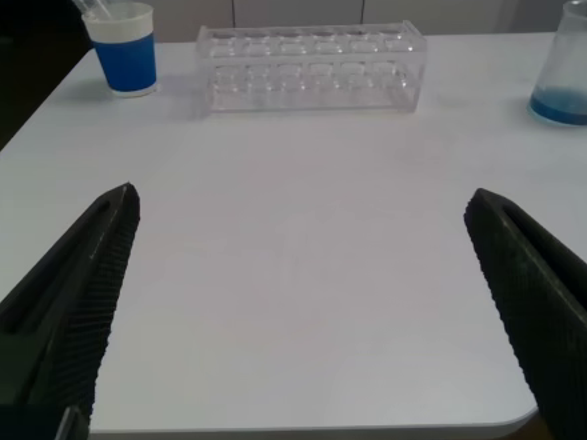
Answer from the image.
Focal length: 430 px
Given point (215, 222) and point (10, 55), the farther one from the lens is point (10, 55).
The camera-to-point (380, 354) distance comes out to 25.3 cm.
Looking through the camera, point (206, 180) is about 38.0 cm away.
